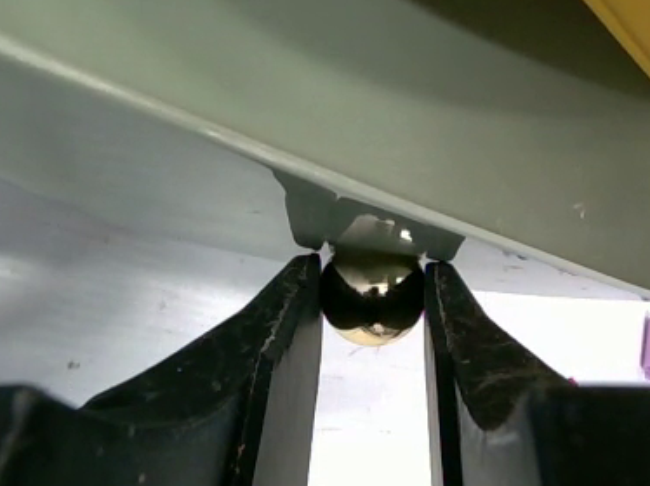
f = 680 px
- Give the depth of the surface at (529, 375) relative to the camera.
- About 0.083 m from the camera.
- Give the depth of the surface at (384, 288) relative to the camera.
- About 0.137 m from the camera.
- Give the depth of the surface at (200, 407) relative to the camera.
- About 0.076 m from the camera.
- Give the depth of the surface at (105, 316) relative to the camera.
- About 0.166 m from the camera.
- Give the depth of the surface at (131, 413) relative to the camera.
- About 0.072 m from the camera.
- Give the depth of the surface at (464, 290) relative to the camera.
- About 0.122 m from the camera.
